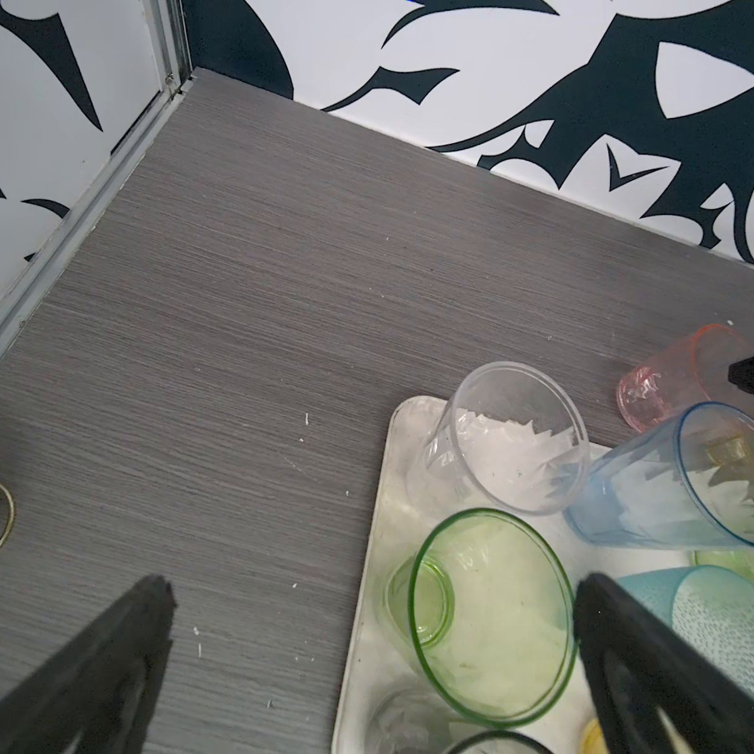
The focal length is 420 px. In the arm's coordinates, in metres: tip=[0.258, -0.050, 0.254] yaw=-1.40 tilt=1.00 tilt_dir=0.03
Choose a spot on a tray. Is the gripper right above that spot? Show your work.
Tray: pixel (377, 671)
Spot straight below the gripper: (295, 612)
Error right in the picture ≈ 0.058 m
Error up in the picture ≈ -0.033 m
Picture right, in the arm's axes = (cos(yaw), sin(yaw)) = (cos(-1.40), sin(-1.40)) = (0.170, -0.985)
Picture up, in the arm's axes = (-sin(yaw), cos(yaw)) = (0.985, 0.170)
Move = error right × picture right + error up × picture up = 0.058 × (0.170, -0.985) + (-0.033) × (0.985, 0.170) = (-0.023, -0.063) m
Target = tip + move = (0.258, -0.050) + (-0.023, -0.063) = (0.235, -0.113) m
Distance to move = √((-0.023)² + (-0.063)²) = 0.067 m
Lined up (within 0.02 m)? 0.067 ≥ 0.02, so no
